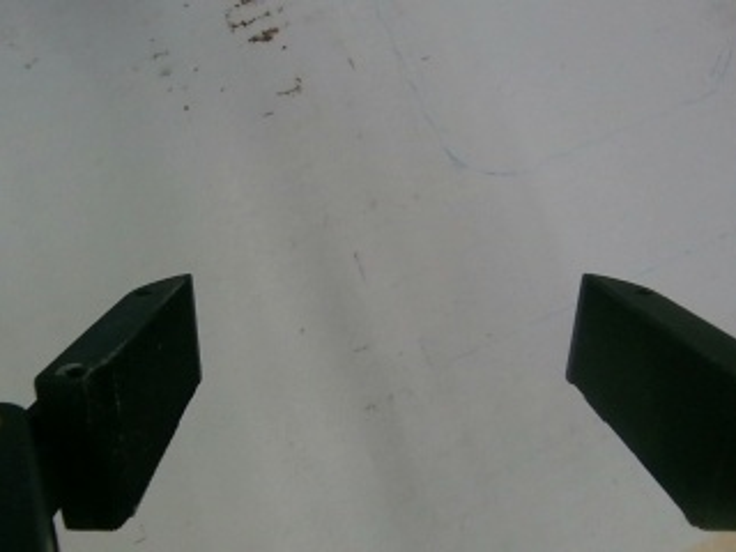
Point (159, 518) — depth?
about 216 mm

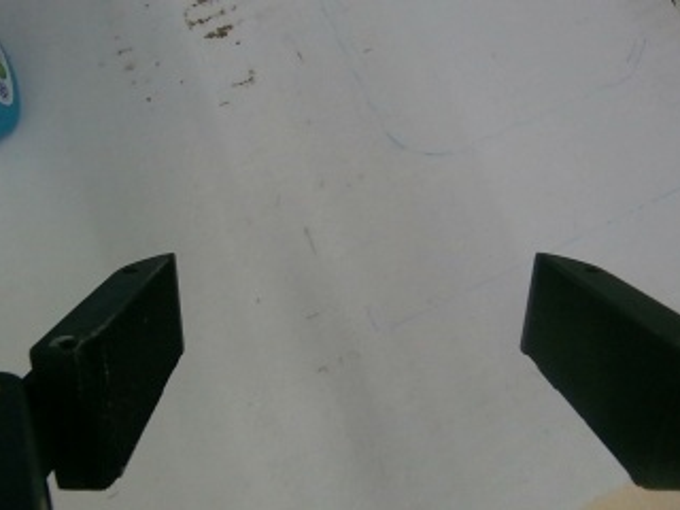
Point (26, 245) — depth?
about 227 mm

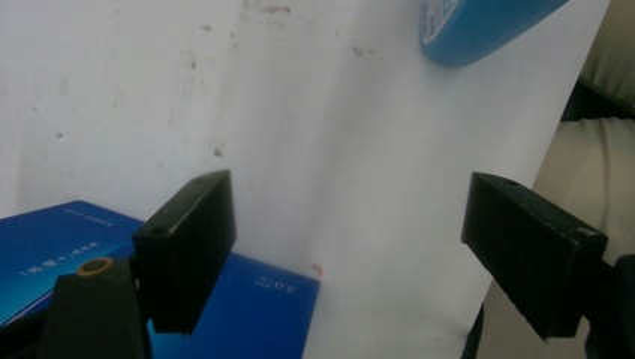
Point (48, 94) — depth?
about 293 mm

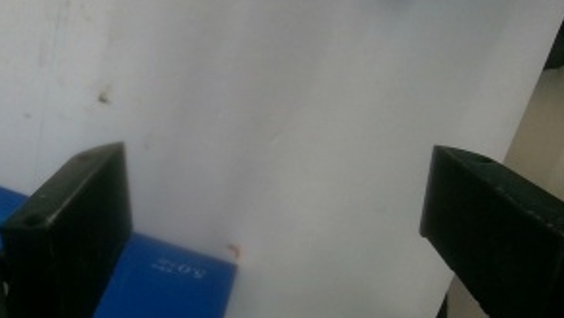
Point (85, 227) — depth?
about 83 mm

